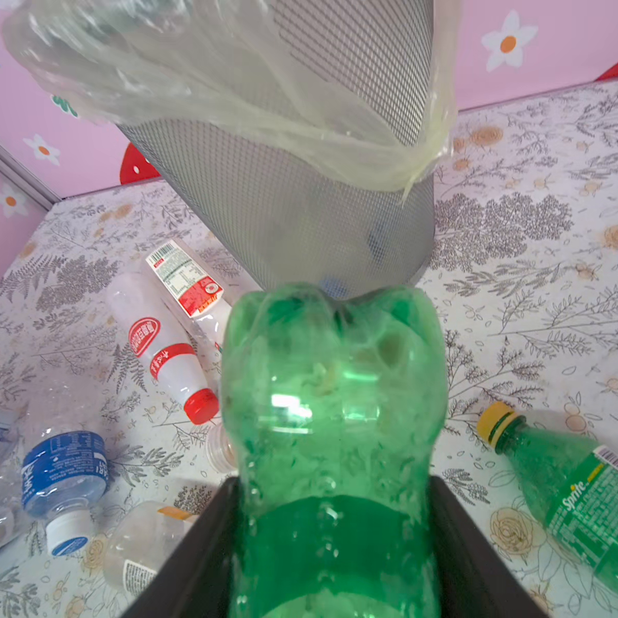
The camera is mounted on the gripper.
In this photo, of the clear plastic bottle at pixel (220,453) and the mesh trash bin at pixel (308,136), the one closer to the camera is the mesh trash bin.
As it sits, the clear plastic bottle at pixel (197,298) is seven centimetres tall.
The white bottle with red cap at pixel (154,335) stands six centimetres high.
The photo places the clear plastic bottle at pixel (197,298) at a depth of thirty-six centimetres.
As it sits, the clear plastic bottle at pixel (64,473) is six centimetres tall.
